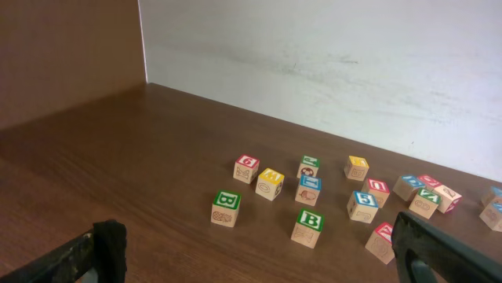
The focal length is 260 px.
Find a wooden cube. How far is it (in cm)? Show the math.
Position in the image: (225, 203)
Endpoints: (221, 224), (229, 192)
Size in the image = sqrt((229 - 221)^2 + (224 - 192)^2) = 33 px
Actual size ≈ 4.0 cm
Depth = focal length * actual size / size in the image = 260 * 4.0 / 33 = 31.5 cm
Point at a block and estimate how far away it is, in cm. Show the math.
Position in the image: (307, 229)
Endpoints: (301, 244), (314, 212)
Size in the image = sqrt((314 - 301)^2 + (244 - 212)^2) = 35 px
Actual size ≈ 4.1 cm
Depth = focal length * actual size / size in the image = 260 * 4.1 / 35 = 30.5 cm
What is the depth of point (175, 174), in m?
0.393
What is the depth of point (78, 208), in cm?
30.7
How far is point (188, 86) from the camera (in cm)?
70.4
